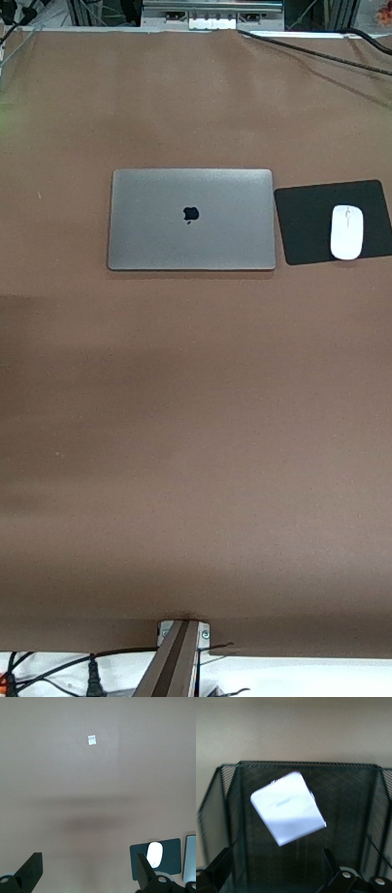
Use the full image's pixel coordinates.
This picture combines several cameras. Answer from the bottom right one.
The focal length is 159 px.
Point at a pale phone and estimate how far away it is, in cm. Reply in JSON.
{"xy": [287, 808], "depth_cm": 20.9}
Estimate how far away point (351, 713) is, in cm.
25.4
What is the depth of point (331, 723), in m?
0.260
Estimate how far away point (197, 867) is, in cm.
34.7
